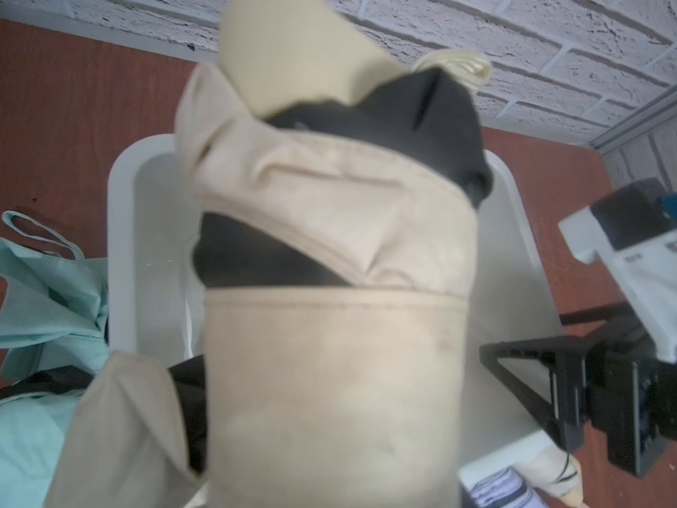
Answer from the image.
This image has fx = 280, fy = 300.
Tell me how far into the scene point x=366, y=432 sits, measured from the camera.
A) 6 centimeters
B) 8 centimeters
C) 3 centimeters
D) 4 centimeters
Answer:
A
Is point x=531, y=89 further back in the scene than point x=119, y=307?
A) Yes
B) No
Answer:
A
Of point x=614, y=20 and point x=317, y=136, which one is farther from the camera?
A) point x=317, y=136
B) point x=614, y=20
Answer:
B
Depth reading at point x=158, y=64?
A) 12 centimeters
B) 20 centimeters
C) 34 centimeters
Answer:
C
